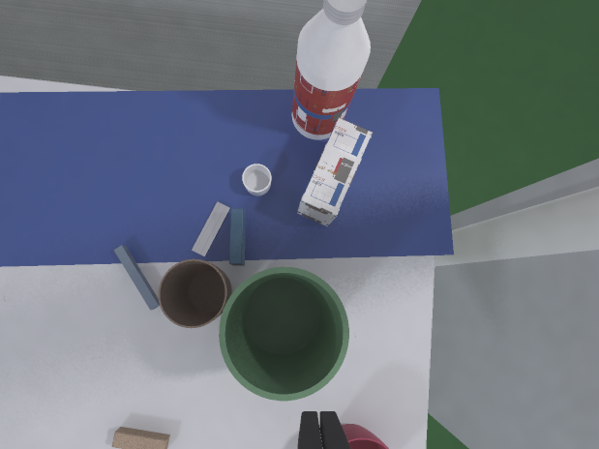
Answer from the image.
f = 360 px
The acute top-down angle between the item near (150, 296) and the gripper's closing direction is 57°.
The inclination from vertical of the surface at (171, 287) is 3°.
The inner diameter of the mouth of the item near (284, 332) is 8.7 centimetres.
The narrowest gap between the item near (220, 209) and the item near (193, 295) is 1.4 centimetres.
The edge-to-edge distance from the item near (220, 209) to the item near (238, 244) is 0.8 centimetres.
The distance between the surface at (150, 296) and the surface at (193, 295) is 4.5 centimetres.
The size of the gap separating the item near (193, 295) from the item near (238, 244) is 1.0 centimetres.
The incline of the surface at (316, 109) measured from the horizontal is 90°.
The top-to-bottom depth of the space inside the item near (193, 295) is 8.2 centimetres.
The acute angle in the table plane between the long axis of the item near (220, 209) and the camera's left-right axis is 64°.
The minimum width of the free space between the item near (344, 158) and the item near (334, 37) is 0.6 centimetres.
